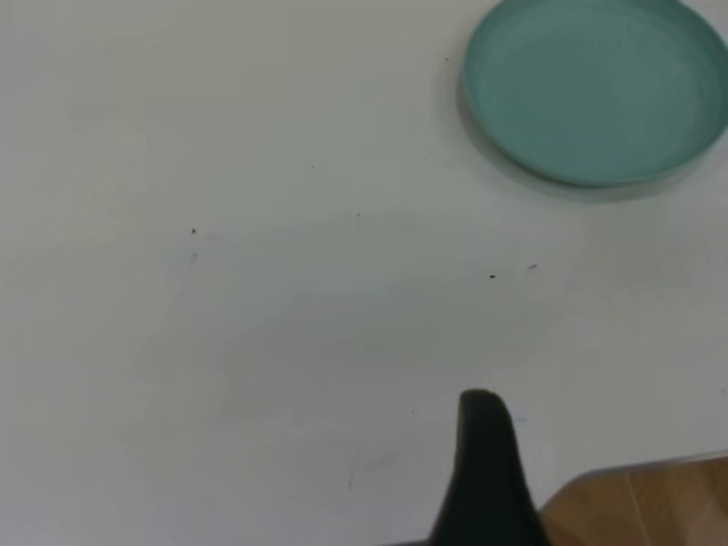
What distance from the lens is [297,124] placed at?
1.765 feet

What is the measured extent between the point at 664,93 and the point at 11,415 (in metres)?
0.513

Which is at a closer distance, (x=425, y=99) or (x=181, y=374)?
(x=181, y=374)

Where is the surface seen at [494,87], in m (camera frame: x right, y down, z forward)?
(0.095, -0.152, 0.546)

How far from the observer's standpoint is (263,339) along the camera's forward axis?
0.461 m

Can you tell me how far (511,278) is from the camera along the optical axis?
1.555ft

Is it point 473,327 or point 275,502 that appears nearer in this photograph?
point 275,502

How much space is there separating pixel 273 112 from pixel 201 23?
11.5 centimetres

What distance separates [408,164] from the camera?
0.518 meters

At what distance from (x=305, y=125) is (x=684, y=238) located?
0.937 feet

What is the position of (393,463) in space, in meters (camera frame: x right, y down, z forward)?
(0.013, 0.111, 0.423)

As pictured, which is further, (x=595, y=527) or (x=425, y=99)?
(x=425, y=99)

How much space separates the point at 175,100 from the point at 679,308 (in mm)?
401

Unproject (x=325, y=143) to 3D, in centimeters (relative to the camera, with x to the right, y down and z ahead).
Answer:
(-3.5, -10.5, 52.9)

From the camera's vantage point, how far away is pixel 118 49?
57.8 centimetres

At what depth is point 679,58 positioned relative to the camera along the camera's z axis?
55.1cm

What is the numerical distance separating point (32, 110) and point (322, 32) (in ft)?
0.782

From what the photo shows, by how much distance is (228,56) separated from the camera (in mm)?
570

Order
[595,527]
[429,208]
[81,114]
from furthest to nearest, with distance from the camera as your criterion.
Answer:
[81,114]
[429,208]
[595,527]

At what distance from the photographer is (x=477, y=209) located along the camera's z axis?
0.498m

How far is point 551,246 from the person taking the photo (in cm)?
48.3

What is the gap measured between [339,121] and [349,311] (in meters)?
0.160

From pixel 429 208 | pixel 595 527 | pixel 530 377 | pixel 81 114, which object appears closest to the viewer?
pixel 595 527
